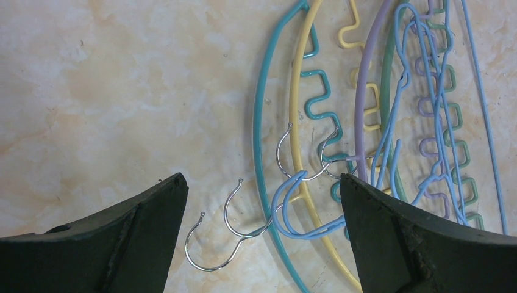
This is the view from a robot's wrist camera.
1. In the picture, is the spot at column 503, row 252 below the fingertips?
Yes.
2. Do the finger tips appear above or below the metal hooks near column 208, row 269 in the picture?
In the picture, the finger tips are above the metal hooks near column 208, row 269.
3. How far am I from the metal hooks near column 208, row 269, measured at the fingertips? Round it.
My estimate: 14 cm.
